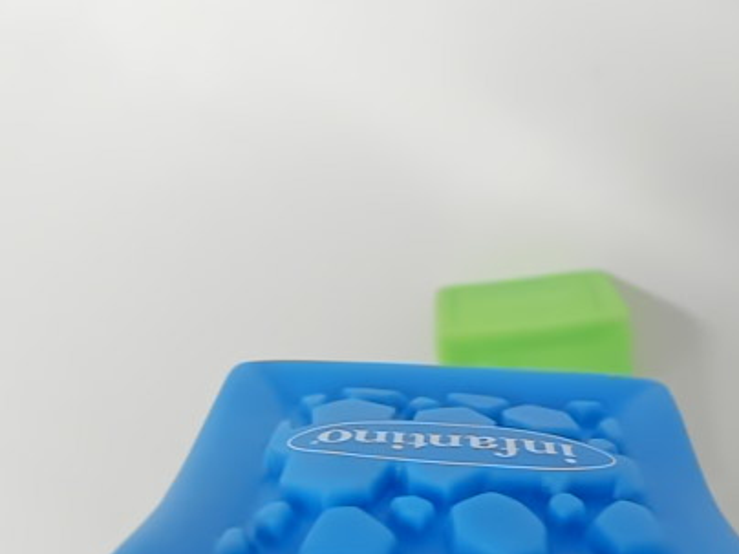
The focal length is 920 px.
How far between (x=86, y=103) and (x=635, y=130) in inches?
6.48

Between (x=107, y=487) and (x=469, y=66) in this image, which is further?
(x=107, y=487)

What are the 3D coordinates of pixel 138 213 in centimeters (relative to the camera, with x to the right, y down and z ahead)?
(-7.1, -1.9, 29.7)

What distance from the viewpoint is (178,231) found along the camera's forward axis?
297mm

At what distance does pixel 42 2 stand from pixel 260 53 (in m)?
0.06

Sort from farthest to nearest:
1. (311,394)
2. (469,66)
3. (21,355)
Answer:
1. (21,355)
2. (469,66)
3. (311,394)

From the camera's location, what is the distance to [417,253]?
0.957 feet

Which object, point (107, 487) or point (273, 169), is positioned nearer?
point (273, 169)

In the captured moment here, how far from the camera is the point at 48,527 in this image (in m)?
0.32

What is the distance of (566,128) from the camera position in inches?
11.02

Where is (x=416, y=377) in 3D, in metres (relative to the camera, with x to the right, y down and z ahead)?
(0.006, 0.012, 0.110)

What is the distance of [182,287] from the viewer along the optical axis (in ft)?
0.99

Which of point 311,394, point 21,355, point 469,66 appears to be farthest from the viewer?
point 21,355

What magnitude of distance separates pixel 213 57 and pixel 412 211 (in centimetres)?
7.4

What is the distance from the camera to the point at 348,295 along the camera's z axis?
29.6 cm

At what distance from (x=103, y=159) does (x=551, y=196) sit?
13.7 cm

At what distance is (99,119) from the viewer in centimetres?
29.1

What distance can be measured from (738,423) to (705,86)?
4.28 inches

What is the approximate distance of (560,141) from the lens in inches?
11.05

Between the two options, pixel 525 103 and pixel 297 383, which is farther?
pixel 525 103

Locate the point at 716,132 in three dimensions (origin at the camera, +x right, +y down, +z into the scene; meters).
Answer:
(0.105, -0.044, 0.276)

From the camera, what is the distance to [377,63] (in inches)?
11.06

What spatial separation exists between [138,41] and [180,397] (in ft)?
0.36
